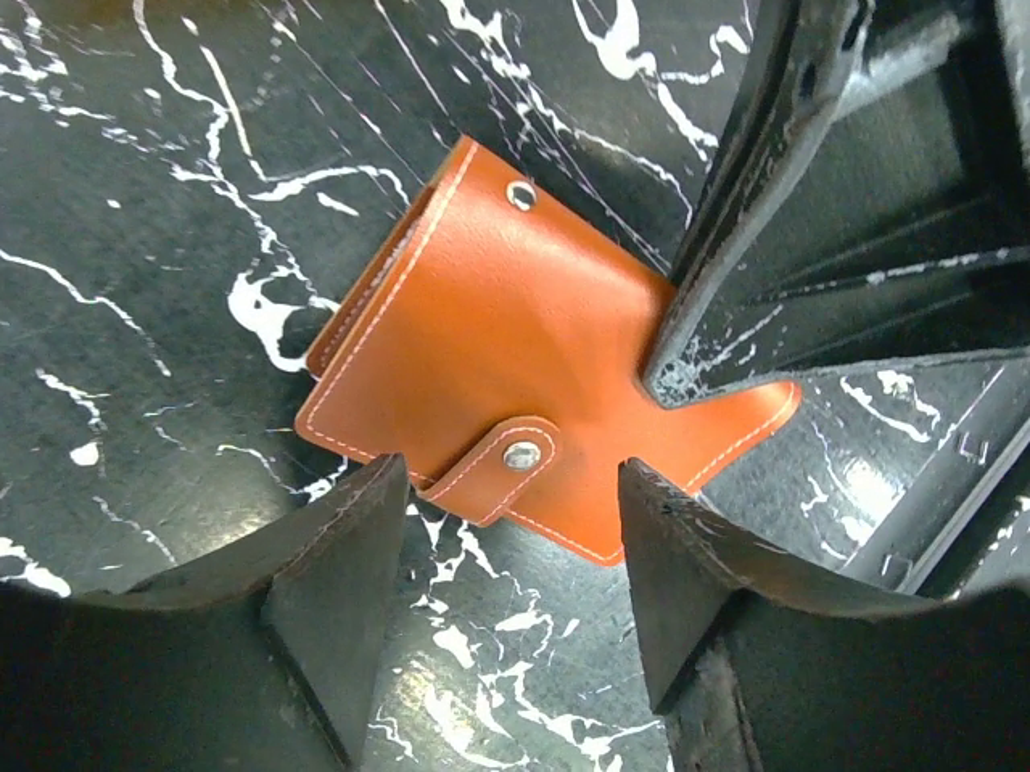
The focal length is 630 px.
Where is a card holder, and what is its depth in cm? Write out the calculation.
Position in the image: (515, 344)
Edge pixels: (453, 513), (637, 261)
Apparent span = √((637 − 453)² + (513 − 261)²) = 312 px
Actual span ≈ 7.6 cm
Distance = focal length × actual span / apparent span = 630 × 7.6 / 312 = 15.3 cm
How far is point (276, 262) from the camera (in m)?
0.167
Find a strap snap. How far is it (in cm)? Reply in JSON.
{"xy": [519, 455], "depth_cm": 14.9}
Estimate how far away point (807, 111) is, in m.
0.092
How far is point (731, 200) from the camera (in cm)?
11.8
